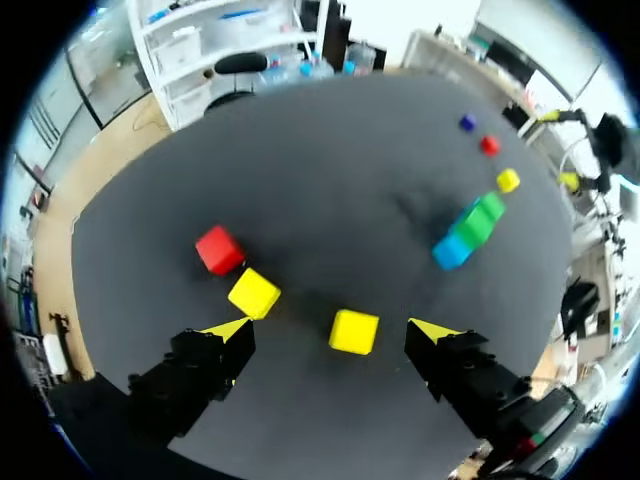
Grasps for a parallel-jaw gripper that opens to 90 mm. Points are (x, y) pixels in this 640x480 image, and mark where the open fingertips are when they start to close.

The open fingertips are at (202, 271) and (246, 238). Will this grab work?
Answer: Yes

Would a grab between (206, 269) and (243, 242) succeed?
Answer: Yes

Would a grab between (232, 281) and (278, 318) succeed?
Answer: Yes

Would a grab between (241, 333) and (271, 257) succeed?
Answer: Yes

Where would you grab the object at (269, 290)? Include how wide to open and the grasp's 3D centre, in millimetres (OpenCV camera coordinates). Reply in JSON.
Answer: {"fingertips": [[235, 278], [281, 314]], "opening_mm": 53, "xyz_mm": [-63, 46, 174]}

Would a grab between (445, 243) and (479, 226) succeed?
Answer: No

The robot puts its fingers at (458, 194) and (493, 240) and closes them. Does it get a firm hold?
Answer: Yes

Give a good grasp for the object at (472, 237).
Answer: [[454, 203], [483, 252]]

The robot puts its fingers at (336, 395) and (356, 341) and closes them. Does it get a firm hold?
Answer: No

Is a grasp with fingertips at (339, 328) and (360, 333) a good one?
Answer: No

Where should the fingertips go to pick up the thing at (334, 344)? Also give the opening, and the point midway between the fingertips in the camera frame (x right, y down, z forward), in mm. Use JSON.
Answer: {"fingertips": [[320, 323], [378, 337]], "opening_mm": 54, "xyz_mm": [18, 76, 173]}

